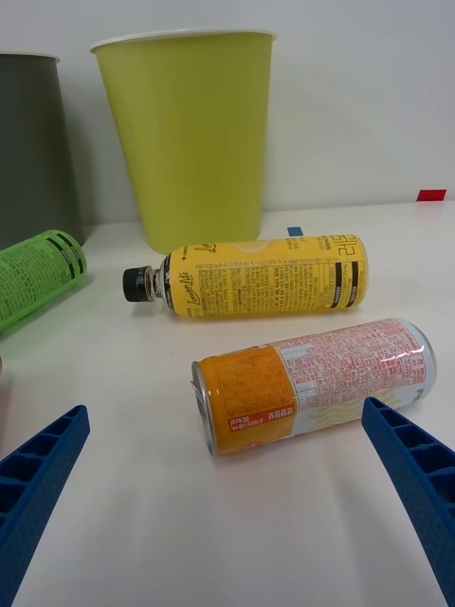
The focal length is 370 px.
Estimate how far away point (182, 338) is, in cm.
31.7
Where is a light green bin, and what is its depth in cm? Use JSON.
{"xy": [195, 143], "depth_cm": 39.3}
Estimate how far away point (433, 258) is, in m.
0.419
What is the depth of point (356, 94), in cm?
52.6
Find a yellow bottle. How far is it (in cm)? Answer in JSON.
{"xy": [255, 277], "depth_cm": 30.1}
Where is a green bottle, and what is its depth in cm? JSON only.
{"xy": [39, 275], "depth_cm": 34.9}
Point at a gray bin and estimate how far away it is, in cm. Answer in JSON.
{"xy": [32, 143], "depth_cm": 42.5}
